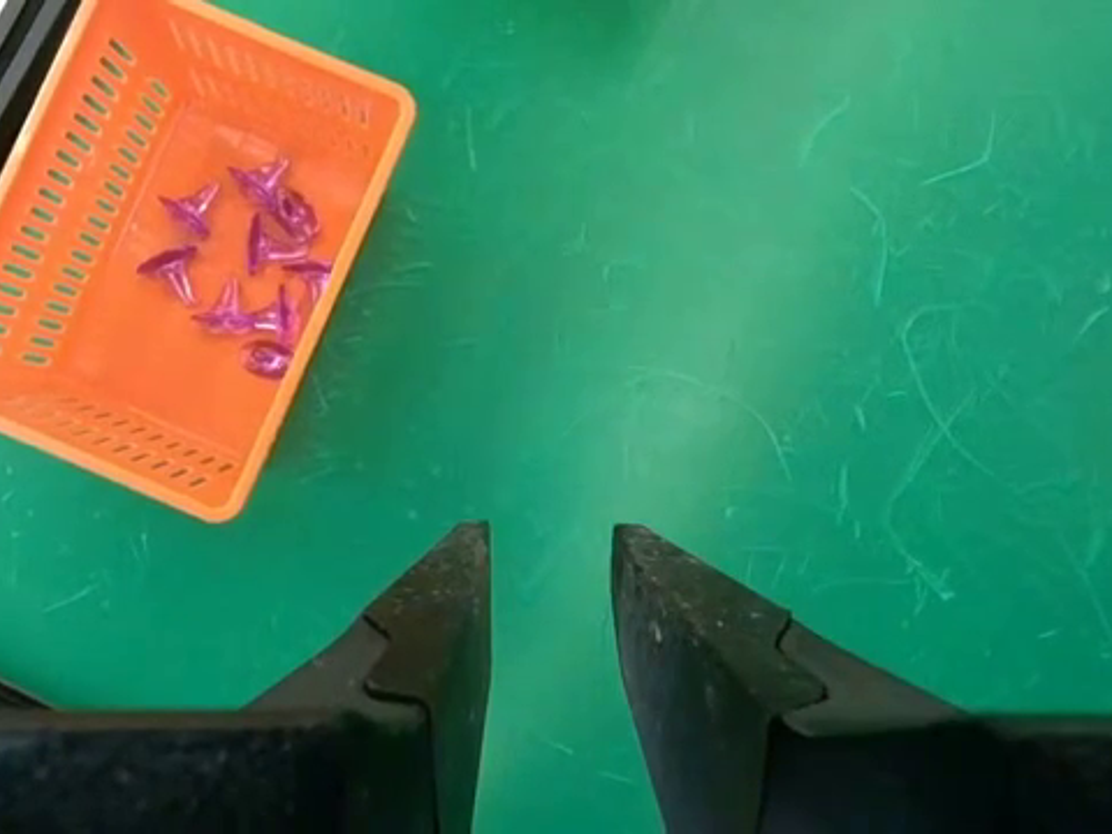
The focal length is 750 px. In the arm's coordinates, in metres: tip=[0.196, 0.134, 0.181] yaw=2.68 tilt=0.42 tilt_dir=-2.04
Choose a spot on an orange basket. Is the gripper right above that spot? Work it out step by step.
Orange basket: at (70, 357)
Going straight down, the gripper lands at: (512, 508)
Offset right in the image ≈ -0.168 m
Offset up in the image ≈ 0.058 m
Image right, in the arm's axes = (cos(yaw), sin(yaw)) = (cos(2.68), sin(2.68)) = (-0.895, 0.445)
Image up, in the arm's axes = (-sin(yaw), cos(yaw)) = (-0.445, -0.895)
Move = offset right × image right + offset up × image up = -0.168 × (-0.895, 0.445) + 0.058 × (-0.445, -0.895) = (0.125, -0.127) m
New position = tip + move = (0.196, 0.134) + (0.125, -0.127) = (0.321, 0.007) m
Length of the move = √(0.125² + (-0.127)²) = 0.178 m
Lined up (within 0.02 m)? 0.178 ≥ 0.02, so no
